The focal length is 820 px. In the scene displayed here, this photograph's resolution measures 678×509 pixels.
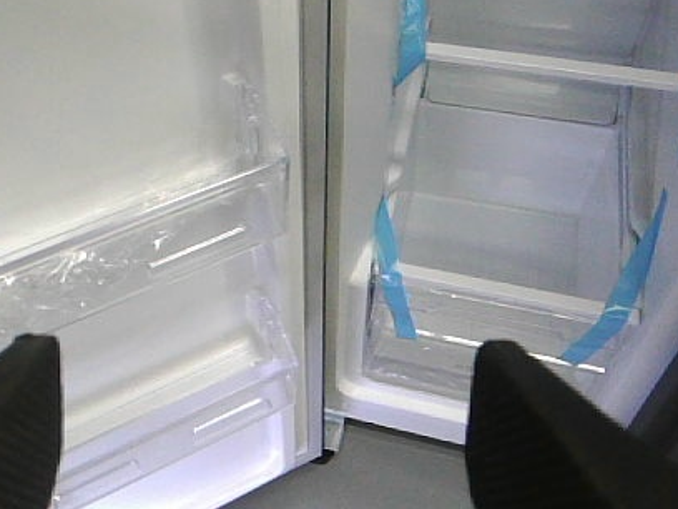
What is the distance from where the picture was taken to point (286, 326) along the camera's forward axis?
80.7 centimetres

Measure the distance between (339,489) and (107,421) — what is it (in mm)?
517

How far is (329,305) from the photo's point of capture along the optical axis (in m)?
0.915

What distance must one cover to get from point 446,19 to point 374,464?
64.6 centimetres

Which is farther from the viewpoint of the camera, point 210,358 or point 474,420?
point 210,358

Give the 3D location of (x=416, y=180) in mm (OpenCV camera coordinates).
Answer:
(122, -117, 1299)

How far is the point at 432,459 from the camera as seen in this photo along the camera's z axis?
1221mm

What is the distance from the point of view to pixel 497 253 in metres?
1.261

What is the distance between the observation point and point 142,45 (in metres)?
0.517

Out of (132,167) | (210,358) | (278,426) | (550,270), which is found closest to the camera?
(132,167)

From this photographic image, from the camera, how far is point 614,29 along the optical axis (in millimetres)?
1125

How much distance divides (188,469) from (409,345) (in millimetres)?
317

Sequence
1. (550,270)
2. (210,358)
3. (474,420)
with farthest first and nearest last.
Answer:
1. (550,270)
2. (210,358)
3. (474,420)

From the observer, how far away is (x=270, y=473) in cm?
109.2

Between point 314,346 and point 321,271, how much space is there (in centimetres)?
14.9

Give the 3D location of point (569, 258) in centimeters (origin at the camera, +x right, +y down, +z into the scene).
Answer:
(33.6, 0.4, 124.5)

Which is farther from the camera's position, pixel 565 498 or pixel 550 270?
pixel 550 270

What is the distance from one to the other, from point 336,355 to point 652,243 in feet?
1.247

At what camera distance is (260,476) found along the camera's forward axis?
108.8 centimetres

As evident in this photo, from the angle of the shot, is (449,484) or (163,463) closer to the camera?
(163,463)

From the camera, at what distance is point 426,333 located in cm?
103.7

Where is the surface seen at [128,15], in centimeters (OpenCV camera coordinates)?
(-13.1, -14.9, 49.7)

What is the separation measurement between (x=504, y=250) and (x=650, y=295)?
14.37 inches
